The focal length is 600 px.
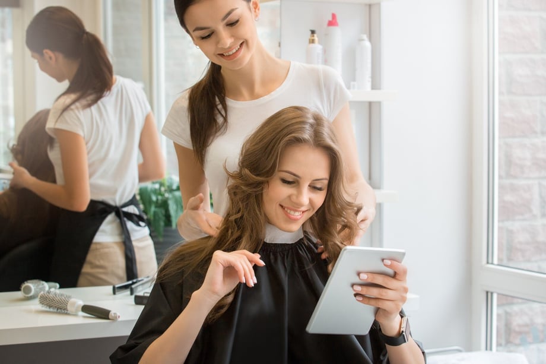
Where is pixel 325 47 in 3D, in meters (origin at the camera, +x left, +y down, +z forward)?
(-0.19, -0.49, 2.18)

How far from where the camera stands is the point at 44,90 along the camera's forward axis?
200cm

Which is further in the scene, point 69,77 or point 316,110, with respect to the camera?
point 69,77

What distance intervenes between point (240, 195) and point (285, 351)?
403mm

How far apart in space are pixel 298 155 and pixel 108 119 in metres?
0.92

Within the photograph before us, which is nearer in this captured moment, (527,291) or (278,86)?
(278,86)

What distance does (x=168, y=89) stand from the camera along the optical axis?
2.16 metres

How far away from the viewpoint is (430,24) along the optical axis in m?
2.34

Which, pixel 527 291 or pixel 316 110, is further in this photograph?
pixel 527 291

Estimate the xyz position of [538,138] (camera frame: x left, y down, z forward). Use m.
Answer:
(-0.99, -0.16, 2.25)

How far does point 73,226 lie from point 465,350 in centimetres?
163

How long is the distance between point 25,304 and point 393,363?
49.0 inches

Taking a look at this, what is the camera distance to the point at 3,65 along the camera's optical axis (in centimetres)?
196

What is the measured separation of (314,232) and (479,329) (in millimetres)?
1177

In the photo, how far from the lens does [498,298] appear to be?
7.91 ft

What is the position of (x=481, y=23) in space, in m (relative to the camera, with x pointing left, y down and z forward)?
(-0.82, -0.62, 2.37)

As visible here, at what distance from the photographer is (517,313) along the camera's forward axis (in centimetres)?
234

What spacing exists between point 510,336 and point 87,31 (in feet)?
6.46

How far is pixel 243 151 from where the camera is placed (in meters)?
1.57

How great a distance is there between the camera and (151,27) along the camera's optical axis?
215 cm

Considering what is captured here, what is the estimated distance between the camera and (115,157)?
2.12m
